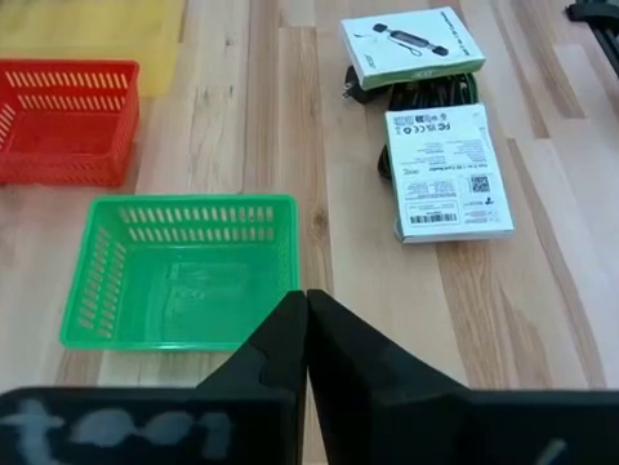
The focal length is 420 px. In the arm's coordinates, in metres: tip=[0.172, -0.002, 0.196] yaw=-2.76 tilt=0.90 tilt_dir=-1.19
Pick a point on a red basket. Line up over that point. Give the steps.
Red basket: pixel (40, 128)
Going straight down, the gripper lands at: (287, 423)
Gap right in the picture ≈ -0.242 m
Gap up in the picture ≈ 0.267 m
Picture right, in the arm's axes = (cos(yaw), sin(yaw)) = (cos(-2.76), sin(-2.76)) = (-0.928, -0.372)
Picture up, in the arm's axes = (-sin(yaw), cos(yaw)) = (0.372, -0.928)
Move = gap right × picture right + gap up × picture up = -0.242 × (-0.928, -0.372) + 0.267 × (0.372, -0.928) = (0.324, -0.158) m
Goal = tip + move = (0.172, -0.002) + (0.324, -0.158) = (0.496, -0.160) m
Length of the move = √(0.324² + (-0.158)²) = 0.360 m
Lined up already (within 0.02 m)? 0.360 ≥ 0.02, so no
